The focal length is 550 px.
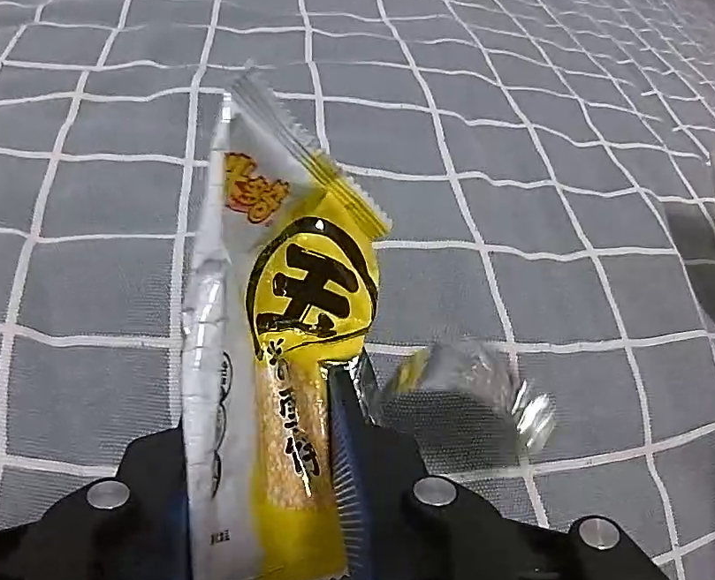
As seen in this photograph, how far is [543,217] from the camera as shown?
20.0 centimetres

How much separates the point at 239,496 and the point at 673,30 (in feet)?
1.88

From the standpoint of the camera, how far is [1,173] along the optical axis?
0.517 ft

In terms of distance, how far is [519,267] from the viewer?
18.2cm

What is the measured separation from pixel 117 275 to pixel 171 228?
2.4 cm

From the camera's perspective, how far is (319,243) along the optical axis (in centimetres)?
11.9

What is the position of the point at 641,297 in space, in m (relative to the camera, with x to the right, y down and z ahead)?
(0.109, 0.004, 0.188)

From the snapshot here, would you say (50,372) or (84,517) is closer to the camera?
(84,517)

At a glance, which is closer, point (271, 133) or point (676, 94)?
point (271, 133)

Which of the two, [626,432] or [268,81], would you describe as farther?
[268,81]

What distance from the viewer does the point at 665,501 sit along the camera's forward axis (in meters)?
0.14

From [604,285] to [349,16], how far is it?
202 millimetres

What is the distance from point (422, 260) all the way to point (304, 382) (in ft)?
0.25

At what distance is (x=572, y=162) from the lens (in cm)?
22.9

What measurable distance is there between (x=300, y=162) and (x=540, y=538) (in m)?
0.09

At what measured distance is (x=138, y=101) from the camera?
0.20 metres

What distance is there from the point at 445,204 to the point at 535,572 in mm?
143

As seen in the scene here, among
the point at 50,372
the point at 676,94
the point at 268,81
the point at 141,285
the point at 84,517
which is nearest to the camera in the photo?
the point at 84,517

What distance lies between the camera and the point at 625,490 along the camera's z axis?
145 millimetres

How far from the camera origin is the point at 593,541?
0.07 metres

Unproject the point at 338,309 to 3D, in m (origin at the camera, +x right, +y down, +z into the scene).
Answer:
(-0.004, 0.004, 0.121)

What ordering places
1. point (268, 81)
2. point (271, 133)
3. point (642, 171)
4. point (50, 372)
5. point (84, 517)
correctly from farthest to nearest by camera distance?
point (642, 171), point (268, 81), point (50, 372), point (271, 133), point (84, 517)

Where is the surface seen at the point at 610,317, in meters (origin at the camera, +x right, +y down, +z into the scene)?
(0.091, 0.010, 0.179)
